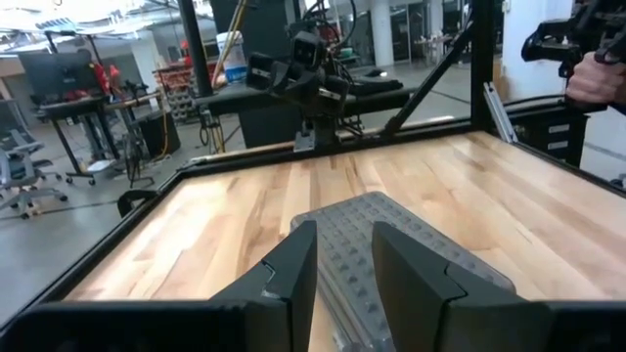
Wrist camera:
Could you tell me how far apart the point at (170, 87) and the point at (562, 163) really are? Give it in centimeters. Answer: They're about 525.2 cm apart.
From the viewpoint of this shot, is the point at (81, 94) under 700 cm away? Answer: Yes.
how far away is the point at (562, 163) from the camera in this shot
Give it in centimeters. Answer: Around 51.2 cm.
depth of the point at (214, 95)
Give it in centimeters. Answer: Its depth is about 109.8 cm.
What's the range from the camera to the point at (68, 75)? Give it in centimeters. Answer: Looks like 355.6 cm.
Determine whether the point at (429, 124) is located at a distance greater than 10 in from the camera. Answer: Yes.
